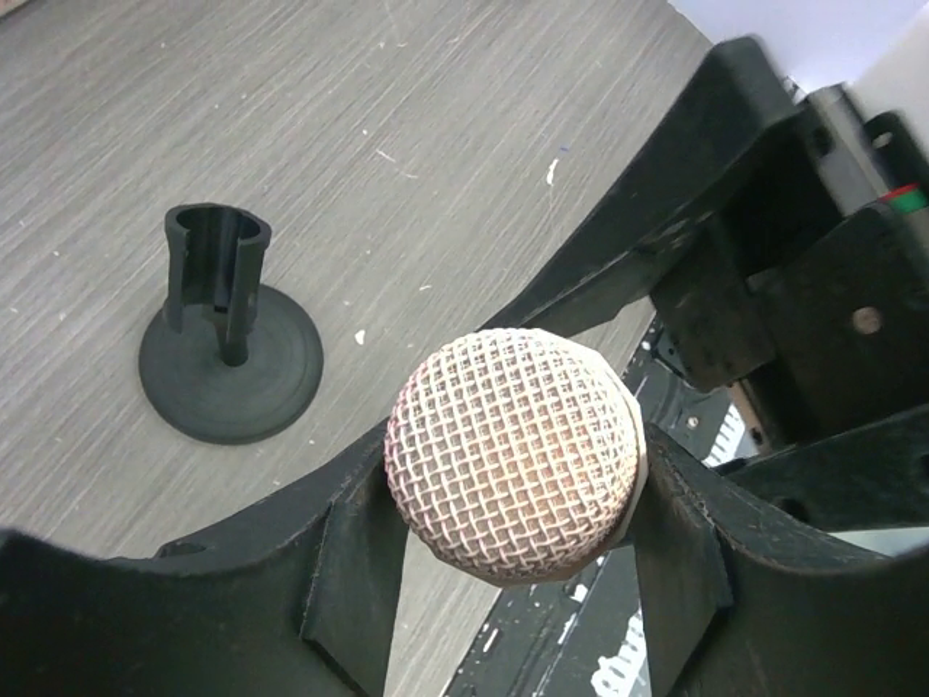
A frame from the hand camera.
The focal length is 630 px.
- Q: lateral offset of the black stand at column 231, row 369 from the end effector's fingertips. Measure in metres. Roughly is fine.
= 0.19 to the left
- How far ahead, along the approach direction, is the black stand from the gripper fingers (metres)? Roughly is fine.
= 0.17
